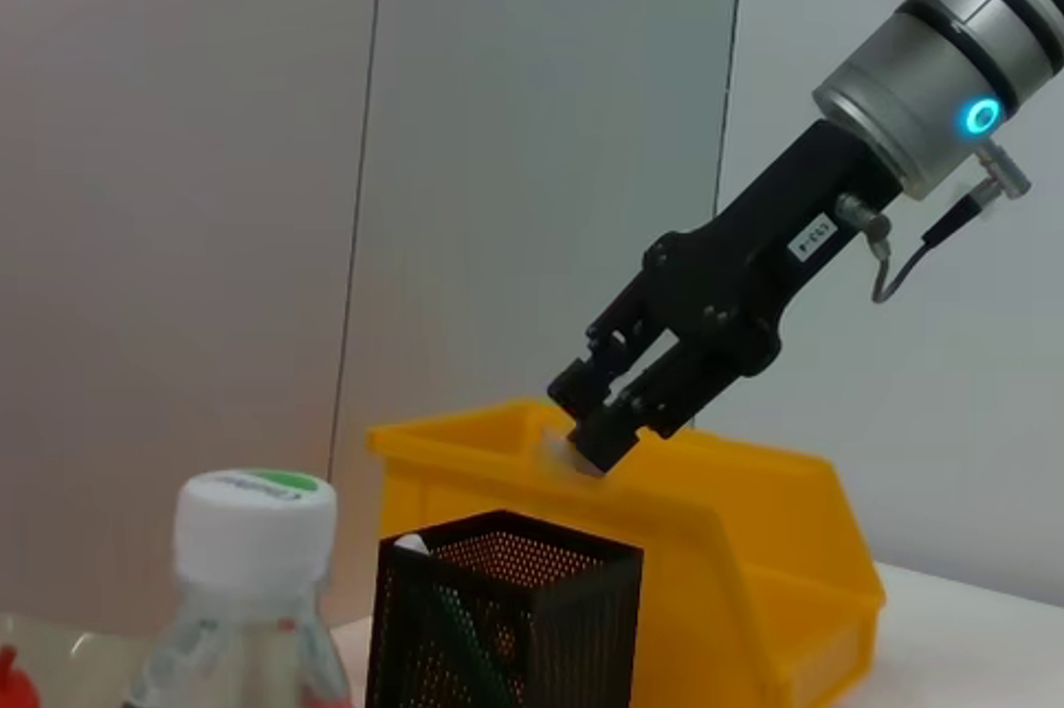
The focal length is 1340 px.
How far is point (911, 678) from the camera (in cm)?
71.6
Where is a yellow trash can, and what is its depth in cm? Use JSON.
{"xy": [741, 579], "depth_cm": 54.8}
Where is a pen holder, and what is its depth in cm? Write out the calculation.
Position in the image: (506, 612)
Opposite edges: (374, 616), (636, 616)
Apparent size = 636 - 374 = 262 px
Actual size ≈ 9.6 cm
Distance = focal length × actual size / apparent size = 1340 × 9.6 / 262 = 49.1 cm
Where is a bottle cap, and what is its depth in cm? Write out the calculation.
Position in the image: (253, 531)
Opposite edges: (174, 533), (333, 533)
Apparent size = 333 - 174 = 159 px
Actual size ≈ 3.2 cm
Distance = focal length × actual size / apparent size = 1340 × 3.2 / 159 = 27.0 cm
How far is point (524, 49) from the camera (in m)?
0.800
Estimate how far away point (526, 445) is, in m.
0.737
